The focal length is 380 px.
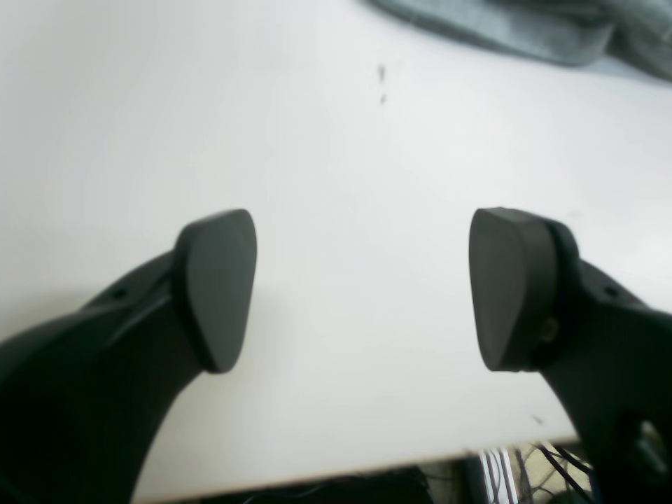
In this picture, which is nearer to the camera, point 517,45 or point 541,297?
point 541,297

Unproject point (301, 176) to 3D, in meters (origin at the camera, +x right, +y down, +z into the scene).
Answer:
(-0.018, -0.041, 0.208)

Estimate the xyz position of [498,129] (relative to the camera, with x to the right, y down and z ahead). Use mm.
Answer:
(89, -67, 202)

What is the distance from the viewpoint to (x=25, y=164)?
22.6cm

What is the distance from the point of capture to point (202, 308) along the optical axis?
0.085 metres

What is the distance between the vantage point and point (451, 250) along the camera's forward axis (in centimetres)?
19.0

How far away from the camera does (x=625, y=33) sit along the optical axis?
0.662 feet

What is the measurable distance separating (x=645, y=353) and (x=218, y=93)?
23.1 cm

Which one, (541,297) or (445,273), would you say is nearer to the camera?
(541,297)

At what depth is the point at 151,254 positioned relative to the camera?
208 mm

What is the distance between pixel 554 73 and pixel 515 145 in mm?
52

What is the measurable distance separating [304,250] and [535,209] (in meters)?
0.123

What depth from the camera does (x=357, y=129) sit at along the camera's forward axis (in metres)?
0.210

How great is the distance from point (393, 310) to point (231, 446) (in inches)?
3.91

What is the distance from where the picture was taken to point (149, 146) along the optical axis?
222 mm

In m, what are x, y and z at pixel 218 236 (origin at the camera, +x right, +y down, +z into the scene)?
(-0.027, -0.004, 0.094)

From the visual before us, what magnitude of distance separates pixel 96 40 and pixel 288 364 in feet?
0.736

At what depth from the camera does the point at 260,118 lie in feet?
0.717

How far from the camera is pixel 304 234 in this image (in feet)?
0.659

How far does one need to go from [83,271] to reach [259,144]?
0.112m

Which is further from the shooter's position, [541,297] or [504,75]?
[504,75]
